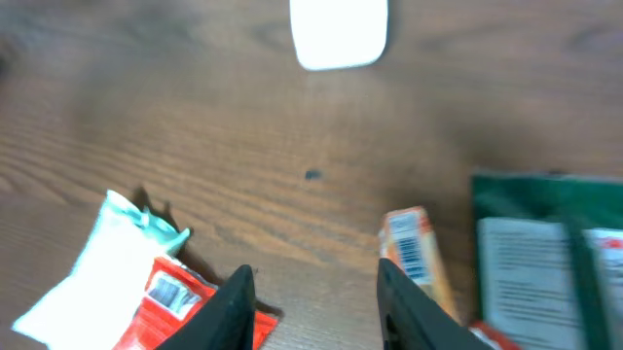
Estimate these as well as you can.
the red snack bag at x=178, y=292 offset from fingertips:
3.9 inches to the left; 4.3 inches down; 4.1 inches forward
